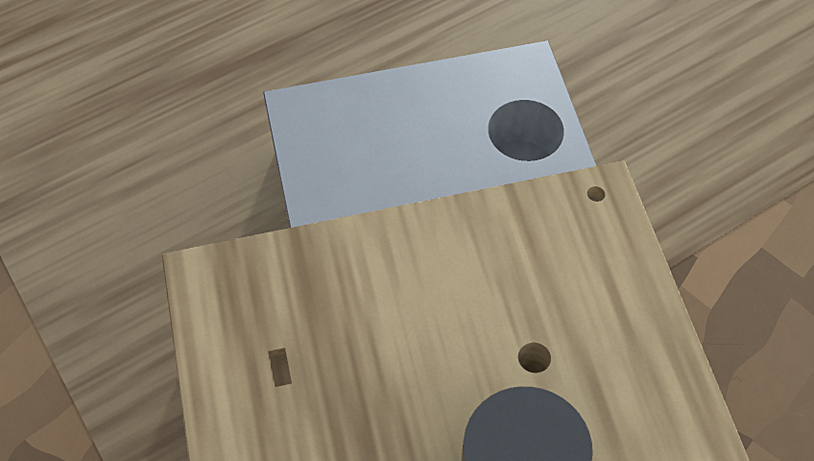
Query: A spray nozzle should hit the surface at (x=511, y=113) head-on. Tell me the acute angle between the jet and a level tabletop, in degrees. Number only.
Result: 0
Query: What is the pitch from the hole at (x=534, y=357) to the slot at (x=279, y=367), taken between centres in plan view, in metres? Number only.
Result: 0.08
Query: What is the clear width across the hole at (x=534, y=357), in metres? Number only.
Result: 0.01
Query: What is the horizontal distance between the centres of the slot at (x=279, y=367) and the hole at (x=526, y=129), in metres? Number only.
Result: 0.14
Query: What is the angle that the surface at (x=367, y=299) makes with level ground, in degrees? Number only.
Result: 0
